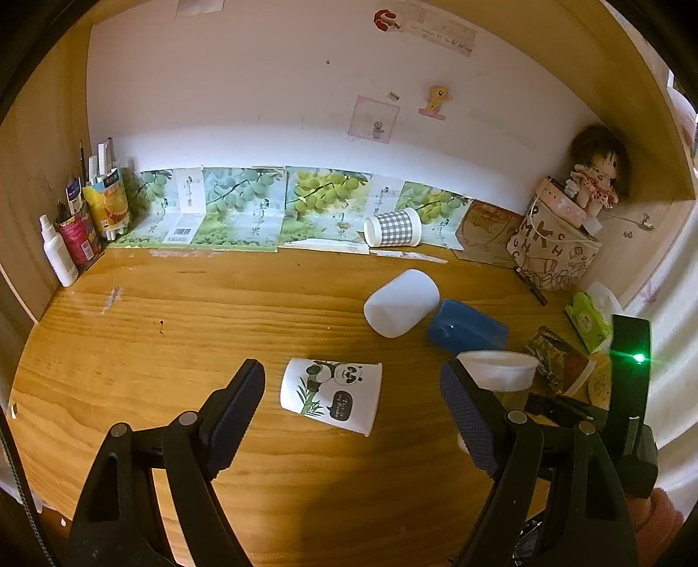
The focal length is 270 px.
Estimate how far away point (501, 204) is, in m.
0.493
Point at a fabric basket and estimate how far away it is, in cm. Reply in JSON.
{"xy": [554, 248], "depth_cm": 42.5}
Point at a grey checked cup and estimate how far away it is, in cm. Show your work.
Position in the image: (395, 227)
Edges: (392, 211), (393, 247)
Span in pixels = √((393 - 392)² + (247 - 211)²) = 36 px
True span ≈ 6.1 cm
Depth = focal length · true span / span in pixels = 270 · 6.1 / 36 = 45.8 cm
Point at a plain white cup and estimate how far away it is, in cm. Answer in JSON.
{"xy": [402, 302], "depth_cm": 31.3}
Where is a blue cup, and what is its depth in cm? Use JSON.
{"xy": [467, 327], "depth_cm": 30.4}
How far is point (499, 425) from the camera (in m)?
0.069
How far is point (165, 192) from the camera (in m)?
0.394
